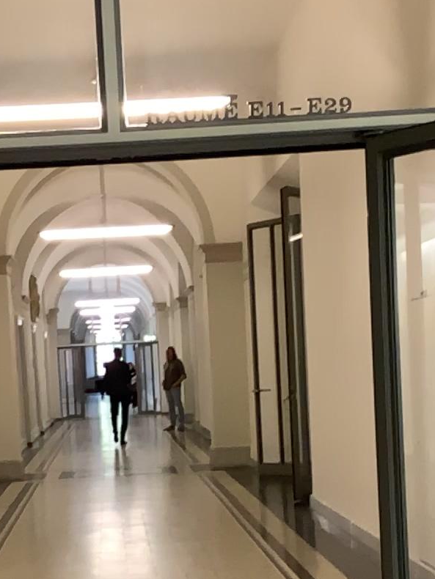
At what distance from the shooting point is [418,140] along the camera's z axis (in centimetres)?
369

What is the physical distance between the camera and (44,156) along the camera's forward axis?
3841 millimetres

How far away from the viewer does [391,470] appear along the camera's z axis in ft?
12.5

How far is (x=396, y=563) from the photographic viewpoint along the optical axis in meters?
3.78
